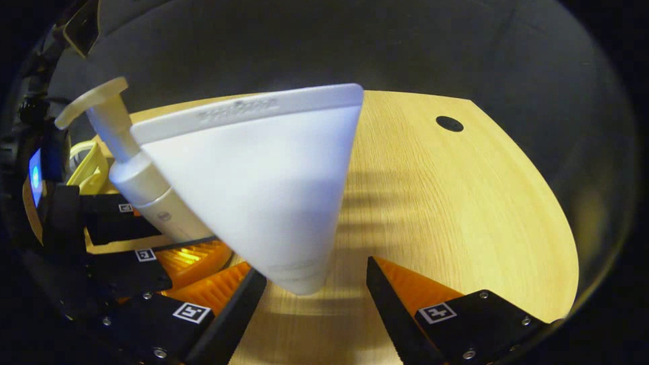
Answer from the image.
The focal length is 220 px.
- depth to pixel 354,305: 0.150 metres
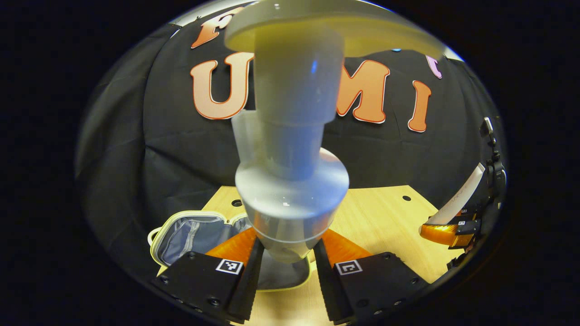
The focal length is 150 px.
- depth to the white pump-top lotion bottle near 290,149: 0.056 metres
